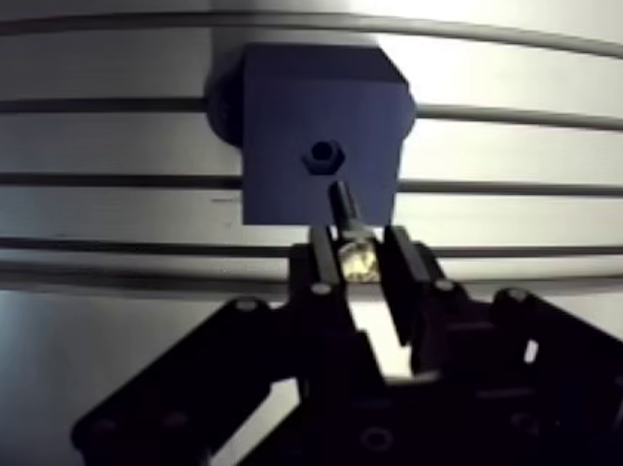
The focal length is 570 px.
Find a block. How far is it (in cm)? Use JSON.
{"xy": [321, 132], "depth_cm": 25.4}
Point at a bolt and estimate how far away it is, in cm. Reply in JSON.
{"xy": [344, 210], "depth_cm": 19.2}
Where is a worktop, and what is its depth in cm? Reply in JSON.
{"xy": [5, 71], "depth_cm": 31.2}
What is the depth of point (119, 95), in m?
0.320
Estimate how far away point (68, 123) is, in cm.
32.9
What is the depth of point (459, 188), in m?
0.350
